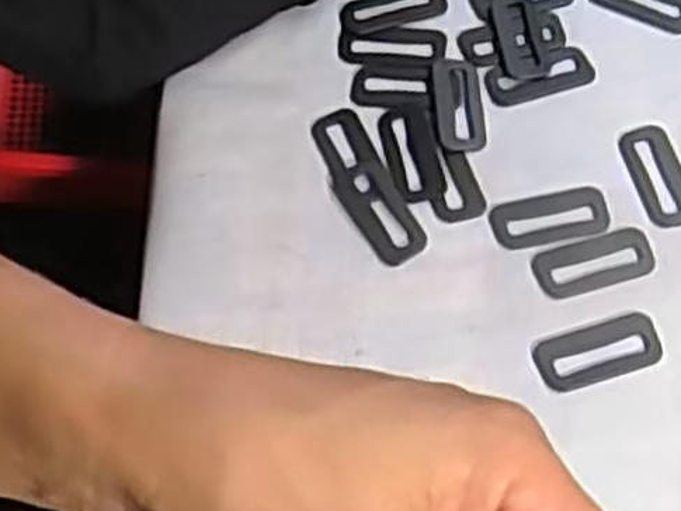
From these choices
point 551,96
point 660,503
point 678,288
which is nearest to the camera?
point 660,503

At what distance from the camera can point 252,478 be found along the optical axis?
0.19 metres

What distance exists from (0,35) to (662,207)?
1.152ft

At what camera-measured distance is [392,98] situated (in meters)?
0.57

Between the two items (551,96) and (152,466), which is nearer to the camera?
(152,466)

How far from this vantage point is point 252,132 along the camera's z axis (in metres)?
0.57

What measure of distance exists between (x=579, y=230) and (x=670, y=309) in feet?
0.20

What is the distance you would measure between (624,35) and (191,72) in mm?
247

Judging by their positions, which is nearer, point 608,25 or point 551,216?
point 551,216

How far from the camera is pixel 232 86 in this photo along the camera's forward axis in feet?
1.93

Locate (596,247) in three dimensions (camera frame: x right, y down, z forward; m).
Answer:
(0.129, -0.004, 0.528)

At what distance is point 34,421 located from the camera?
0.686ft

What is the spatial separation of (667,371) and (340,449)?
339 millimetres

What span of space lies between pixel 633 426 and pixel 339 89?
0.790ft

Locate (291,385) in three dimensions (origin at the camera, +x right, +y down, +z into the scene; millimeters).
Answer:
(-9, 25, 204)

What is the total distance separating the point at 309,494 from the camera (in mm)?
191

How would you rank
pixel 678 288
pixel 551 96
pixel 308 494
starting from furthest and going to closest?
pixel 551 96 → pixel 678 288 → pixel 308 494

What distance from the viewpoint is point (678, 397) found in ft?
1.60

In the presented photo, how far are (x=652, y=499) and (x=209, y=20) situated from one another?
32.5 cm

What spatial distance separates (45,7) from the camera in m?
0.53

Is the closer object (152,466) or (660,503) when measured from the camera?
(152,466)

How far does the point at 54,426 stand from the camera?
0.21 meters

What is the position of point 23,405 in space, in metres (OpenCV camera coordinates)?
(-0.061, 0.029, 0.209)
